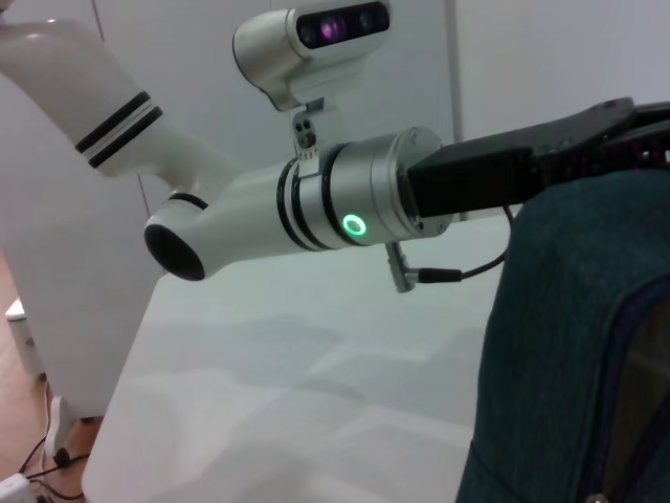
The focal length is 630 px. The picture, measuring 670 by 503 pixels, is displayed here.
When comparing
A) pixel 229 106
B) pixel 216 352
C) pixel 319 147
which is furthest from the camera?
pixel 229 106

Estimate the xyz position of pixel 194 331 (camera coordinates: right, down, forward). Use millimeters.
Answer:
(-132, 71, 569)

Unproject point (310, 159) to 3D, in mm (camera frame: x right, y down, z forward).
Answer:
(-17, -51, 347)

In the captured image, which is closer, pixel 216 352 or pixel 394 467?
pixel 394 467

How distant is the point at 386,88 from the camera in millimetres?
1139

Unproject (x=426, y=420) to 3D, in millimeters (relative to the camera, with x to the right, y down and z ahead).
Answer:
(55, 110, 416)

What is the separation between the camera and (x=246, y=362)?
508mm

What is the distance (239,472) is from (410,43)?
898 millimetres

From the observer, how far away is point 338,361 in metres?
0.491

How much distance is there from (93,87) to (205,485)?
0.251 meters

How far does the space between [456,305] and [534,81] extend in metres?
0.495

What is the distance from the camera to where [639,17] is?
27.11 inches

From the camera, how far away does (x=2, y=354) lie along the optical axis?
1950 mm

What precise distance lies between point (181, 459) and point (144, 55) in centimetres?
86.2

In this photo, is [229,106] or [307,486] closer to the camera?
[307,486]

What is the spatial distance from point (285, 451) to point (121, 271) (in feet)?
3.303

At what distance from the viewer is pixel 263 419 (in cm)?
43.6

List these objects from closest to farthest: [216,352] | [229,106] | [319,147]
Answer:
[319,147] < [216,352] < [229,106]

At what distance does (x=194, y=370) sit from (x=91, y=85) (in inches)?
9.15

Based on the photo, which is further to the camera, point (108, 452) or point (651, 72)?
point (651, 72)

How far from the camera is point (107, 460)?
16.74 inches

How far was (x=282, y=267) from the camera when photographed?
66.9 cm

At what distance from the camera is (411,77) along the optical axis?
113.5cm
